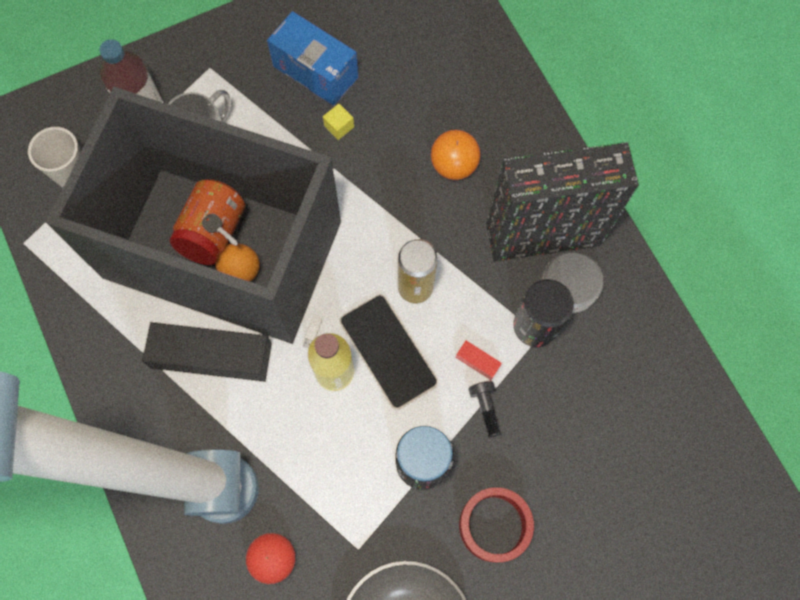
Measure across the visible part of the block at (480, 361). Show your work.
Physical span ≈ 6.0 cm
Opposite edges: (460, 348), (496, 371)
Apparent span = √((496 - 460)² + (371 - 348)²) = 43 px
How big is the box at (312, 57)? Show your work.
Physical span ≈ 13.9 cm
Opposite edges: (274, 33), (352, 83)
Apparent span = √((352 - 274)² + (83 - 33)²) = 93 px
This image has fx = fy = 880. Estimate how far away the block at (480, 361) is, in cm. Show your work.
Distance from the camera = focal length · physical span / apparent span = 880 · 6.0 / 43 = 122.8 cm
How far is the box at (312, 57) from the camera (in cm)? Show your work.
Distance from the camera = focal length · physical span / apparent span = 880 · 13.9 / 93 = 131.5 cm
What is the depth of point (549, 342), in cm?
125.3
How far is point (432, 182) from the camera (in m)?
1.345
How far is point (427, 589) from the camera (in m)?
1.163
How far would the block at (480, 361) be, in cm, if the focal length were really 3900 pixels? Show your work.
Distance from the camera = focal length · physical span / apparent span = 3900 · 6.0 / 43 = 544.2 cm
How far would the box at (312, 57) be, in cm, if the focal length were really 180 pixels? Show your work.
Distance from the camera = focal length · physical span / apparent span = 180 · 13.9 / 93 = 26.9 cm
